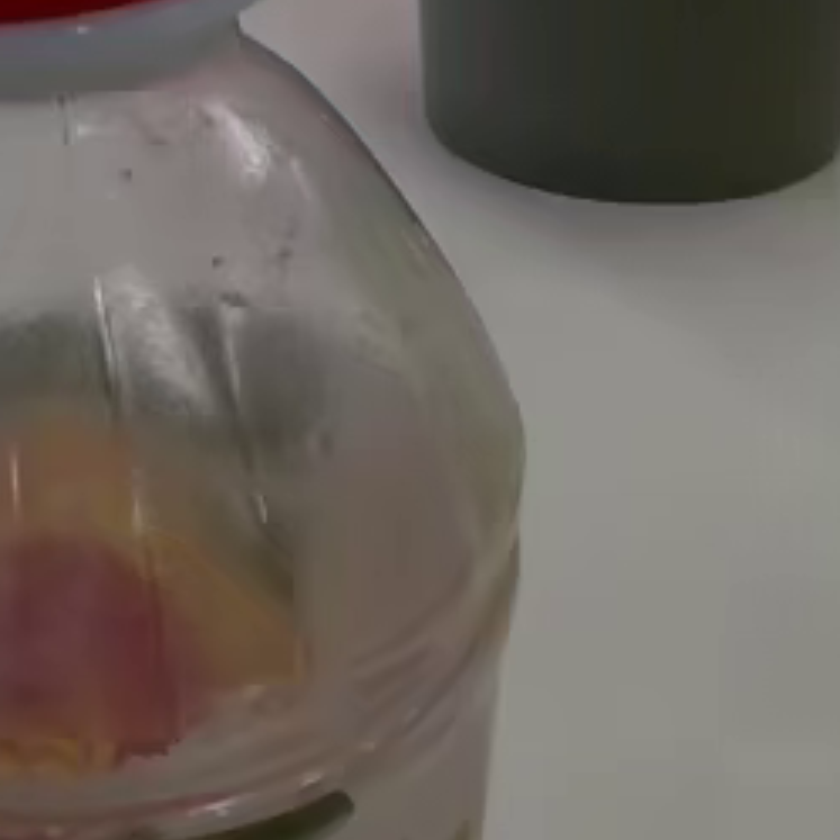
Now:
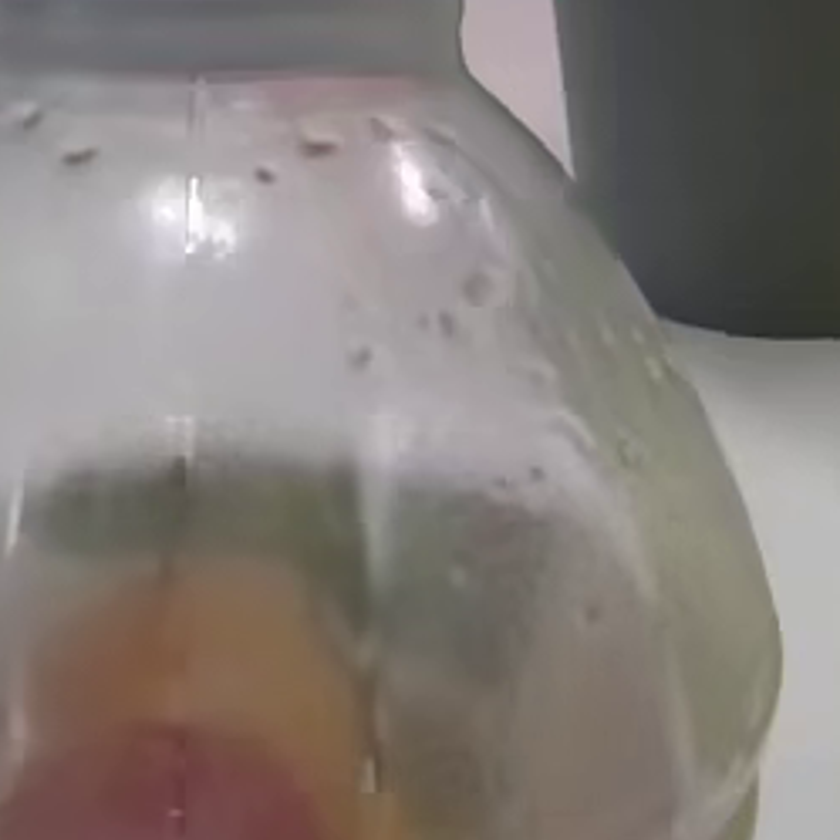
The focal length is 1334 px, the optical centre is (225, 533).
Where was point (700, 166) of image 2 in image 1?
[541, 18]
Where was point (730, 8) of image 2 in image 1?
out of view
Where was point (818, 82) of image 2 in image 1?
out of view
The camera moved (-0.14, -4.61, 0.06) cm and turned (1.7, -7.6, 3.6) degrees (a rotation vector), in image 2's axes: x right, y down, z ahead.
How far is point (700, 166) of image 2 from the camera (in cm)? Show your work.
Match in image 1: (541, 18)
Lens distortion: small
With the camera's turn undone = (541, 18) rotated by (-1.7, 7.6, -3.6) degrees = (697, 19)
Parallax in y = 19 - 166 = -147 px
Pixels from centre = 19 - 533 = -514 px
Depth = (focal length * move down - pixels from centre * move ahead) / parallax = (1334 * (-4.61) - (-514) * 0.06) / (-147) = (-6149.74 - (-30.84)) / (-147) = -6118.9 / (-147) = 41.6 cm
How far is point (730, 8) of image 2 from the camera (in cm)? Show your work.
Match in image 1: out of view, so can't triangulate
Depth by eye: about 36.9 cm
